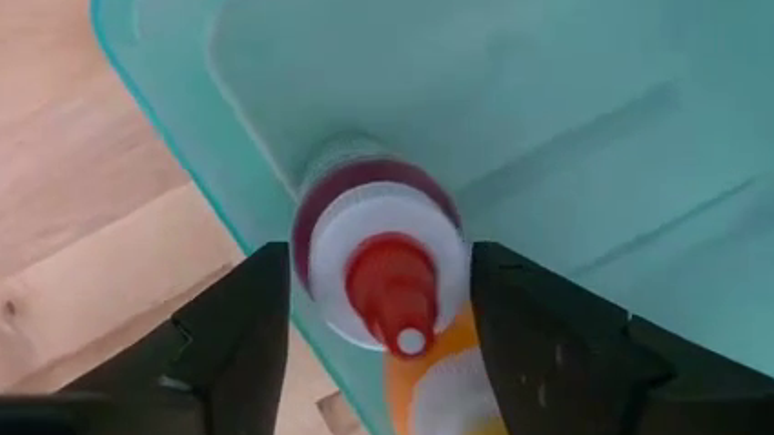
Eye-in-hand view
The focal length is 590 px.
Sliding the red-tipped bottle located at <376, 259> over to the orange bottle located at <458, 414> would move it in the image in this vertical direction: down.
The gripper lines up with the orange bottle located at <458, 414> by moving to the right.
